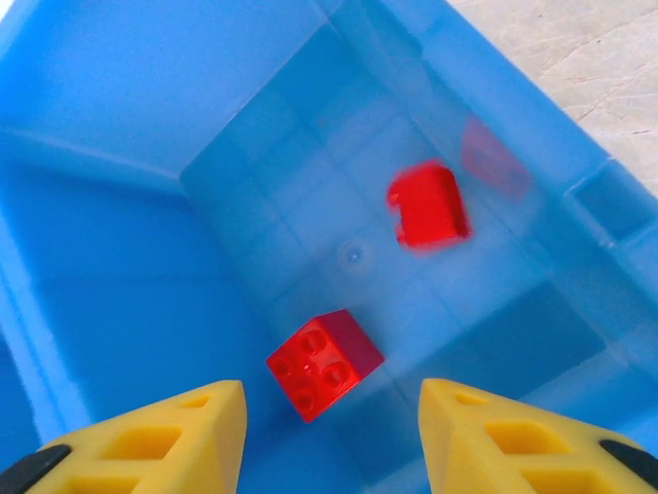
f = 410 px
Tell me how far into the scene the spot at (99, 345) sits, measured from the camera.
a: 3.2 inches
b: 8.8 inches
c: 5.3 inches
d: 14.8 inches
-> c: 5.3 inches
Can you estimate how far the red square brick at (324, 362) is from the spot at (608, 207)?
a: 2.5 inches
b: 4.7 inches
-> b: 4.7 inches
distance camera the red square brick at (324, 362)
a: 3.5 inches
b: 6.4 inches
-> b: 6.4 inches
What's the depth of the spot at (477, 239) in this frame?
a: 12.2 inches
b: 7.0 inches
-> b: 7.0 inches
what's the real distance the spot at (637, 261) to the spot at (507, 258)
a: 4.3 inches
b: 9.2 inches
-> a: 4.3 inches
